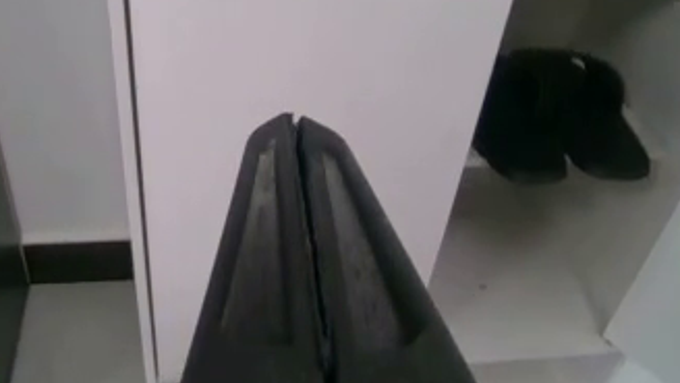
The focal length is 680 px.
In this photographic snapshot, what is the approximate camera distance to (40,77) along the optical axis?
0.713 m

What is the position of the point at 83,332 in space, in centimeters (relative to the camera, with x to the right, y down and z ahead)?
(-32.9, 18.2, 83.9)

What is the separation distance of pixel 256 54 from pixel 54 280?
0.588 meters

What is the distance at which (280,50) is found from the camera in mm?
452

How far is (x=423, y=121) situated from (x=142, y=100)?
0.204 metres

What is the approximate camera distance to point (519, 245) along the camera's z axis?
852mm

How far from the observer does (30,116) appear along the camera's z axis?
29.19 inches

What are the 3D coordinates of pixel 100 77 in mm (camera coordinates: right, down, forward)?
(-268, -127, 726)

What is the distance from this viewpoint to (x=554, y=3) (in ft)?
2.503

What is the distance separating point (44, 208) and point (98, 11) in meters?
0.285

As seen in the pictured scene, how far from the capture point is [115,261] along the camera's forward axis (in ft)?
2.930

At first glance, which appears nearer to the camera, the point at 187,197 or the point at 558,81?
the point at 187,197

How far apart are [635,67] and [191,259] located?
0.469 meters

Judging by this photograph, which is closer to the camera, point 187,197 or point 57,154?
point 187,197

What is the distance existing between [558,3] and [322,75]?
0.402 m

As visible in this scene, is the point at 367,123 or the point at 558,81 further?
the point at 558,81

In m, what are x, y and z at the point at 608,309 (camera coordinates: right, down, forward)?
(0.276, 0.123, 0.761)

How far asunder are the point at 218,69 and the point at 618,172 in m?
0.373

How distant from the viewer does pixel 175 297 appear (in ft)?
1.961

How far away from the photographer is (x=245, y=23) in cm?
43.5

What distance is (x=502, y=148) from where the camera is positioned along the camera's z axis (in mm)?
632
